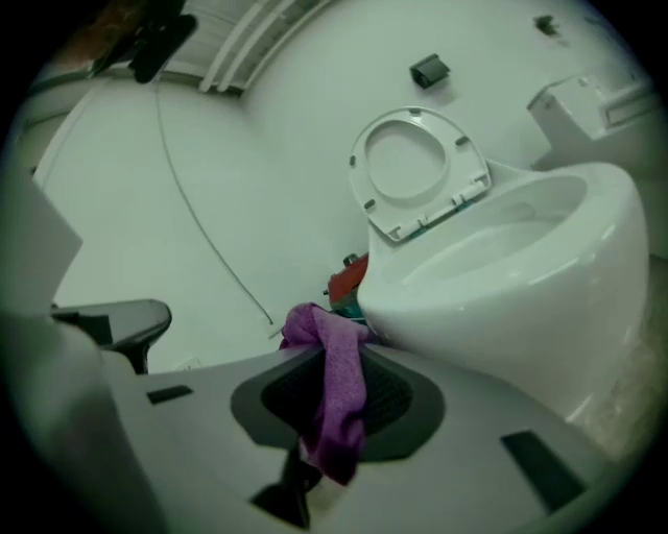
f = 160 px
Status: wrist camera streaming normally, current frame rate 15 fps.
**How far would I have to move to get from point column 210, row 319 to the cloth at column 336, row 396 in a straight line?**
56.1cm

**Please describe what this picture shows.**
The picture shows a wide-angle view of a white-walled bathroom with a white toilet, and a purple cloth at the gripper in the foreground.

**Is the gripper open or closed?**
The gripper appears to be closed on a cloth.

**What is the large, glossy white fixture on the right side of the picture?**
A toilet.

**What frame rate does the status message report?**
15 fps.

